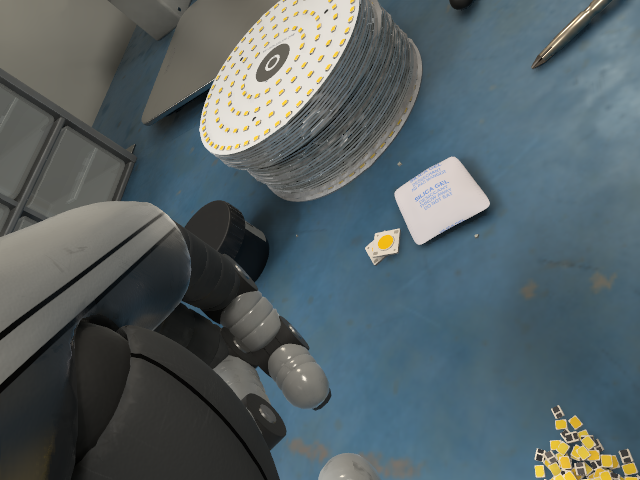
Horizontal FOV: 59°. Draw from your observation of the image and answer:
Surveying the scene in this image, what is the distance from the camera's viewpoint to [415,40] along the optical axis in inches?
13.36

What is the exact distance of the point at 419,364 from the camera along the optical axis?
0.756ft

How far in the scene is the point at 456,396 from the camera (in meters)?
0.213

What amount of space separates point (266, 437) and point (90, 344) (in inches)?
2.92

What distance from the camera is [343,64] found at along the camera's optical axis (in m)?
0.282

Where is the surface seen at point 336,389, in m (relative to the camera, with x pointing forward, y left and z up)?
(0.253, -0.007, -0.066)

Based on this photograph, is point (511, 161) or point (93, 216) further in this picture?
point (511, 161)

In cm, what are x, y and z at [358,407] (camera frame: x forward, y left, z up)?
(24.1, -1.6, -7.1)

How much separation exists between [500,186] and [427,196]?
0.032 m

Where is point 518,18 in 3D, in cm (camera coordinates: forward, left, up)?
(28.9, -10.0, 11.2)

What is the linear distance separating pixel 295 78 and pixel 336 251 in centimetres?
9.3

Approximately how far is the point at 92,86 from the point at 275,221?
20.53 inches

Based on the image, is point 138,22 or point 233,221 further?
point 138,22

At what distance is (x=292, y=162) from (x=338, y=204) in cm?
3.4

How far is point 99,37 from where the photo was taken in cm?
77.7

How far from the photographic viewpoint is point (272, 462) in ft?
0.313

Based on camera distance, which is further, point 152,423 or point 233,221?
point 233,221

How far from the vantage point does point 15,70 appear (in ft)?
2.213

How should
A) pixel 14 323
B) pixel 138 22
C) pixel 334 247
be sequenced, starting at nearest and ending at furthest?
pixel 14 323 → pixel 334 247 → pixel 138 22

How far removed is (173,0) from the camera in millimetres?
661

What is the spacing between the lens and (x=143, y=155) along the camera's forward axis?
551mm

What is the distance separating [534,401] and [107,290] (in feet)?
0.505

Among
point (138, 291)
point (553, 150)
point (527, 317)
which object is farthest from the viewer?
point (553, 150)
